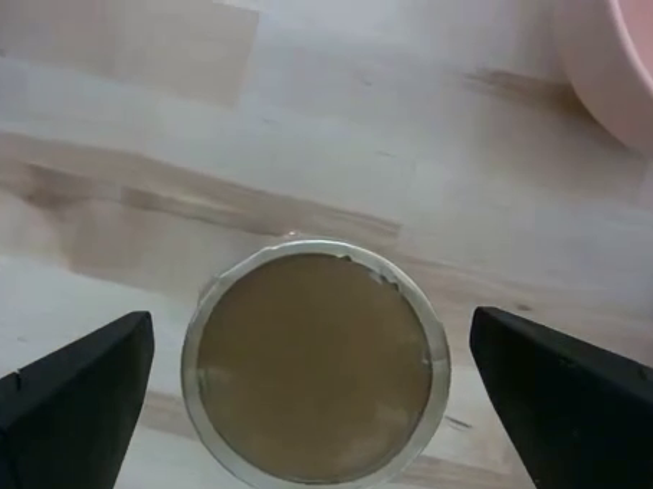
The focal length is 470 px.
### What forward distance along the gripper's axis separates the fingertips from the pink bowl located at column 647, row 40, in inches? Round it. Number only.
5

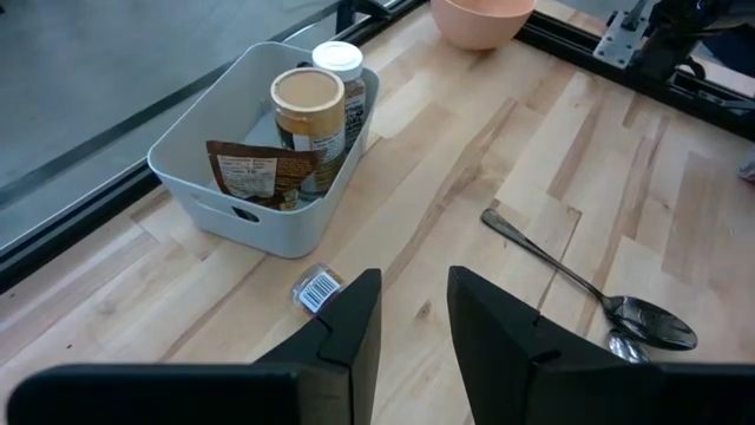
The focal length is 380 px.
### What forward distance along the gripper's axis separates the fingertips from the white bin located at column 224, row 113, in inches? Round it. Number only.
11

